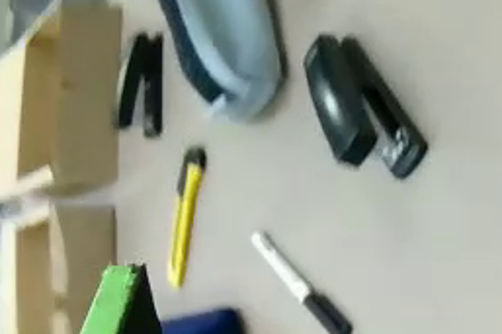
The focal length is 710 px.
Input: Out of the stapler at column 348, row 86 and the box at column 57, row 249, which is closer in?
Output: Between the box at column 57, row 249 and the stapler at column 348, row 86, the nearer to the camera turns out to be the stapler.
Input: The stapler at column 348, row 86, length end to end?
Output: The object referred to as the stapler at column 348, row 86 is roughly 10.7 cm long.
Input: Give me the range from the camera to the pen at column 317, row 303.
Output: The camera is separated from the pen at column 317, row 303 by 51.6 cm.
